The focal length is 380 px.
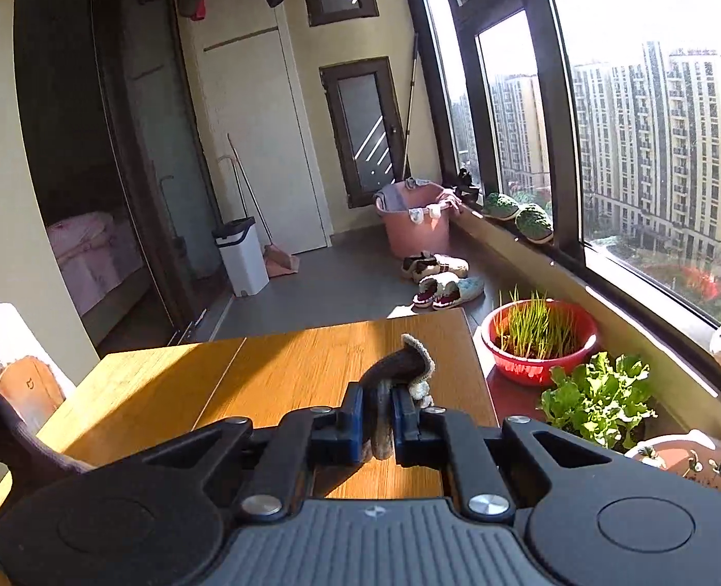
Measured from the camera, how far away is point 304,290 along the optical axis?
2.08m

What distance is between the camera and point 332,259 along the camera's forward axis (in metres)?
2.40

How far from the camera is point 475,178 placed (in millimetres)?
2127

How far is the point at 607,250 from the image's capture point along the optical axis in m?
1.10

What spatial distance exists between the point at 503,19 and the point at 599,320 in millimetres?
1164

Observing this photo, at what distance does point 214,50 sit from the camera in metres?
2.10

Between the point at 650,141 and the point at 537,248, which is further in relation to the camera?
the point at 537,248

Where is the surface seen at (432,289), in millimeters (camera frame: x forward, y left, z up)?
(1642, -305, 17)

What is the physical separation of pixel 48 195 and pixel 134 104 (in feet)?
2.09

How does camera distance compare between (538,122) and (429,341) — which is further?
(538,122)

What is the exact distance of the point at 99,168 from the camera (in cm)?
158.8

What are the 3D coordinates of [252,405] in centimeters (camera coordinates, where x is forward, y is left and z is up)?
(35.4, 10.4, -10.7)

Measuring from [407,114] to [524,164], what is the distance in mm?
1173

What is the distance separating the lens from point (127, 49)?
52.21 inches

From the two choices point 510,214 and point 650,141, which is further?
point 510,214

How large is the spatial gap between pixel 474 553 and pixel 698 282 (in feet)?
3.62

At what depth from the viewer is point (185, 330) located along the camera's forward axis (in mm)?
1771

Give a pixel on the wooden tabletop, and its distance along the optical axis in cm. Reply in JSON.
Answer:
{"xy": [278, 364], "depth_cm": 41.2}
